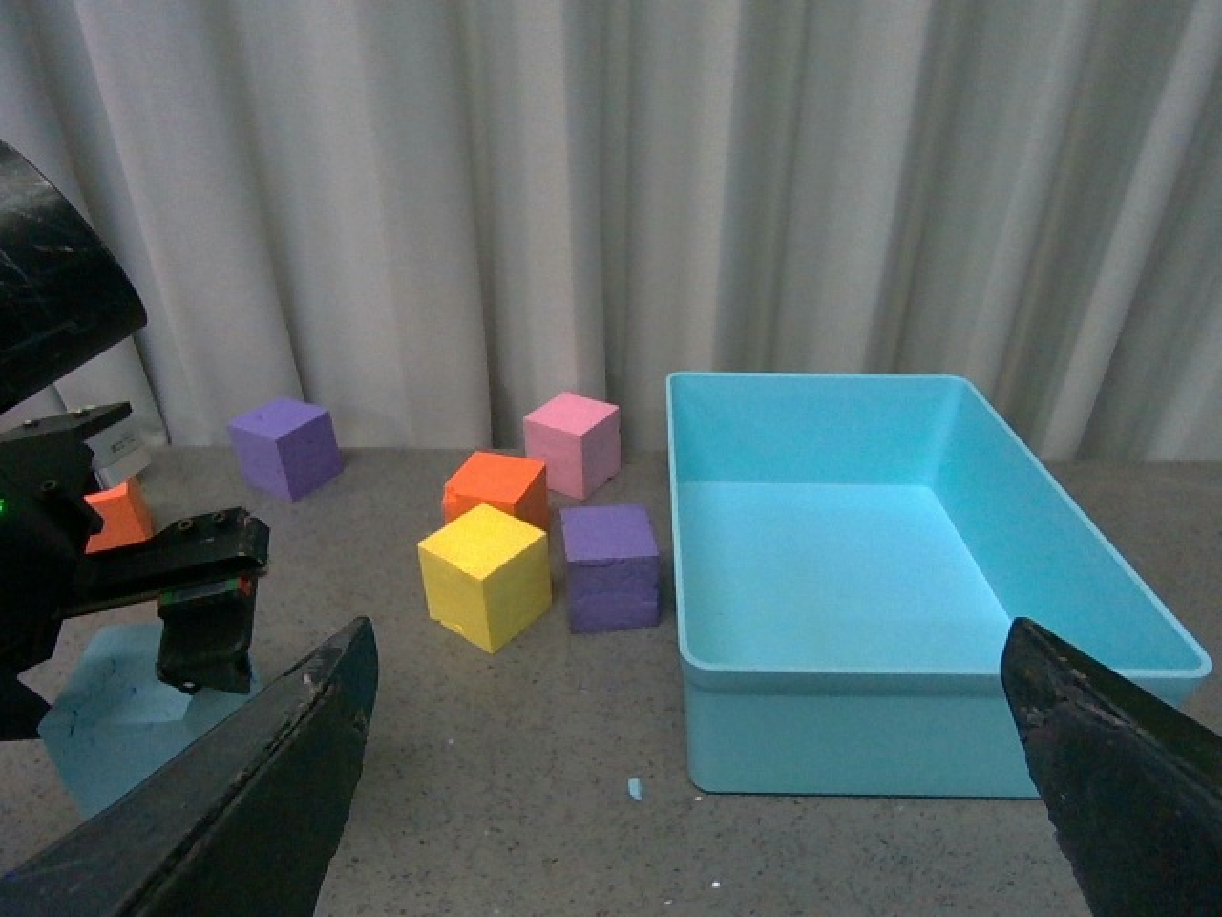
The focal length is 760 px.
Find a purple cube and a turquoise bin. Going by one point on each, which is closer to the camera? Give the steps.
Purple cube: pixel (613, 564), depth ≈ 47.5 cm
Turquoise bin: pixel (867, 524), depth ≈ 60.5 cm
Depths: 47.5 < 60.5
Answer: purple cube
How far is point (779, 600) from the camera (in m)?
0.53
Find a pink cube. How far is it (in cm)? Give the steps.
Position in the image: (569, 430)
Opposite edges: (571, 394), (571, 495)
Size in pixels = 495 − 394 = 101 px
Actual size ≈ 9.0 cm
Depth = focal length × actual size ÷ size in pixels = 760 × 9.0 ÷ 101 = 67.7 cm
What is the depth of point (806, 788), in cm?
38.8
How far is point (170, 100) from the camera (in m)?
0.56
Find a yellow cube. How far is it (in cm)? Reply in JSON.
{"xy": [485, 568], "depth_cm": 46.3}
